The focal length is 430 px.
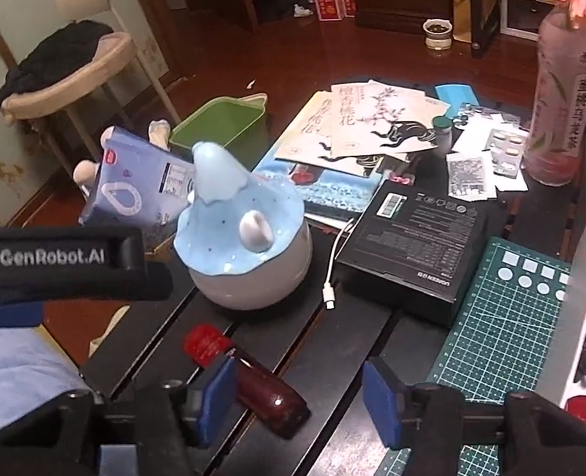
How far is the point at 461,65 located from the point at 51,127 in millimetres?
1563

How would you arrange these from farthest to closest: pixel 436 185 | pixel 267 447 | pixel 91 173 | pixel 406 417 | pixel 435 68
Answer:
pixel 435 68
pixel 91 173
pixel 436 185
pixel 267 447
pixel 406 417

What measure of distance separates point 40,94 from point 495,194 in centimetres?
109.4

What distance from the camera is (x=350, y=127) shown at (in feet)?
1.453

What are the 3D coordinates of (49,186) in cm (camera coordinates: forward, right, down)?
(153.1, -97.8, -22.1)

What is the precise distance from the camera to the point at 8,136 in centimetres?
132.3

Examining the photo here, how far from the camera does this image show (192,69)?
1.945m

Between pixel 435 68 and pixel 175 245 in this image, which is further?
pixel 435 68

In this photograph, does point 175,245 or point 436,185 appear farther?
point 436,185

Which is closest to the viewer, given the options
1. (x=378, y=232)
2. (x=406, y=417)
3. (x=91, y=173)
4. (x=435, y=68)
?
(x=406, y=417)

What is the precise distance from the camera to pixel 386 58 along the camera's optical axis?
1.648 metres

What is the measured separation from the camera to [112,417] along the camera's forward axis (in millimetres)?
81

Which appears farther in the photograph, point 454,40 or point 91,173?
point 454,40

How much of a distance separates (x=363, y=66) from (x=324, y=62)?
182 mm

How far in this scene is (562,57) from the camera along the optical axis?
29.2 centimetres

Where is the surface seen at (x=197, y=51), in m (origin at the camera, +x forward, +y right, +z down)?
(2.155, -0.516, -1.022)

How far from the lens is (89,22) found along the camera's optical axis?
1175mm

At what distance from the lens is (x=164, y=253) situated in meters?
0.891

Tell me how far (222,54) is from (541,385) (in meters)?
2.139

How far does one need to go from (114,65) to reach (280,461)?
3.518ft

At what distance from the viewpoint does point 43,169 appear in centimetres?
149.2

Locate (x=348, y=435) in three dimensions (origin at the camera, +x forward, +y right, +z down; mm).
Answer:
(285, 40, 142)

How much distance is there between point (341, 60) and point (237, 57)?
1.809 ft
